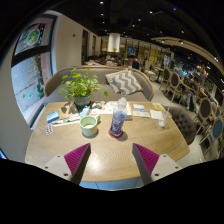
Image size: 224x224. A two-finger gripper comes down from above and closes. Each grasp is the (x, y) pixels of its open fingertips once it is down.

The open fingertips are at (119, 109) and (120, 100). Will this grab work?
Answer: Yes

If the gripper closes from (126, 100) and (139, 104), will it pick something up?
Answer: No

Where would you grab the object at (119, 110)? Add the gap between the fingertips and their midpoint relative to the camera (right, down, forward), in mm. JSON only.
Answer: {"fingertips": [[114, 103], [130, 106]], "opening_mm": 73, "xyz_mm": [42, -29, 390]}

